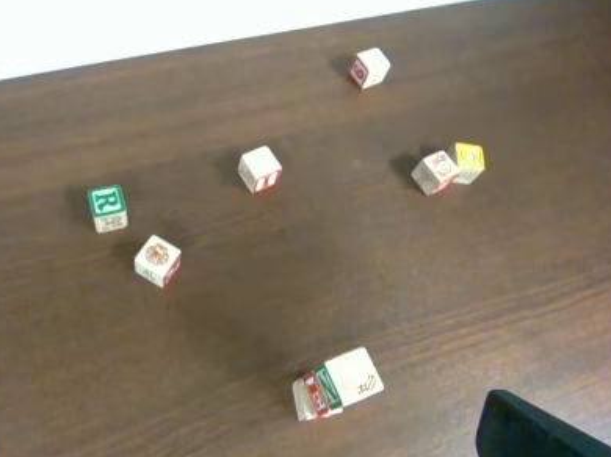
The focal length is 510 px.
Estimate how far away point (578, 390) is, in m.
0.47
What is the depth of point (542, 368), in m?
0.47
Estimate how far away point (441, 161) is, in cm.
53.0
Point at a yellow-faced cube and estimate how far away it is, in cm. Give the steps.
Position in the image: (467, 154)
Endpoints: (465, 143), (469, 184)
Apparent span = √((469 - 465)² + (184 - 143)²) = 41 px
Physical span ≈ 4.4 cm
Distance = focal length × physical span / apparent span = 510 × 4.4 / 41 = 54.7 cm
